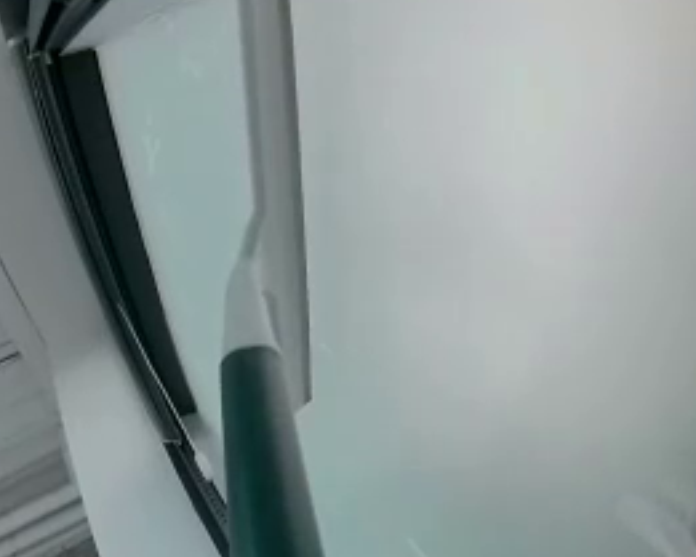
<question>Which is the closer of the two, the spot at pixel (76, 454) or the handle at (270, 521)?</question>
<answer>The handle at (270, 521) is nearer the lens.</answer>
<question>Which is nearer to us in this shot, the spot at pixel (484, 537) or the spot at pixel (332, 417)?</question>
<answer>Should be the spot at pixel (484, 537).</answer>
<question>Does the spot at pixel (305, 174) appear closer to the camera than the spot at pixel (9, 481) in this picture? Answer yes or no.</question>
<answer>Yes.</answer>
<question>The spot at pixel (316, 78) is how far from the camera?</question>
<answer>18.9 centimetres, roughly.</answer>
